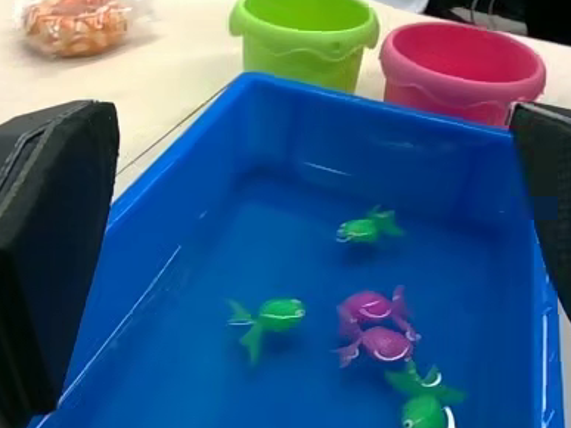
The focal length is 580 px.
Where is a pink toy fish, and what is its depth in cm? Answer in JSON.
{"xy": [368, 307], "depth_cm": 27.1}
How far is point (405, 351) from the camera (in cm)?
25.0
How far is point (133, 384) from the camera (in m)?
0.23
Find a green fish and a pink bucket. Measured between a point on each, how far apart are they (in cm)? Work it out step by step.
Green fish: at (368, 229), depth ~ 32.3 cm
Pink bucket: at (424, 76), depth ~ 34.9 cm
Gap across the image ~ 9.7 cm
Depth gap = 34.9 - 32.3 = 2.6 cm
Total distance = sqrt(gap across the image**2 + depth gap**2) = sqrt(9.7**2 + 2.6**2) = 10.0 cm
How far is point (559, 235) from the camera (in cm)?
8.2
